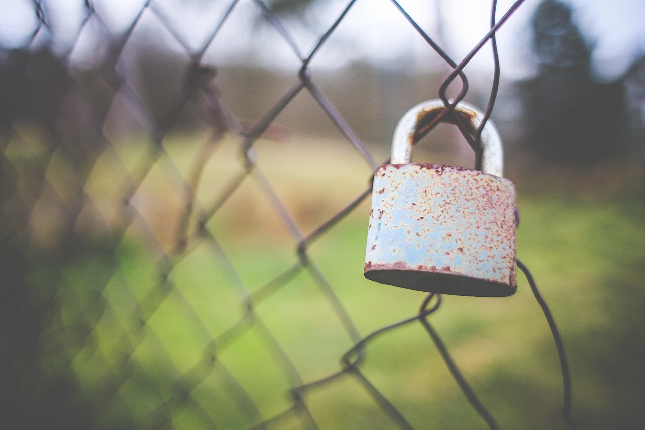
Q: the depth at the metal shackle near (468, 121)? No need to be exact.
A: approximately 16 cm
Q: What would you say the width of the metal shackle near (468, 121) is? No need to be exact.
A: approximately 4 cm
Q: How far should the jaws open to grab the padlock near (442, 214)? No need to be exact.
A: approximately 4 cm
Q: Find the distance between the padlock near (442, 214) and the metal shackle near (468, 121). No need to be exact.
A: approximately 5 cm
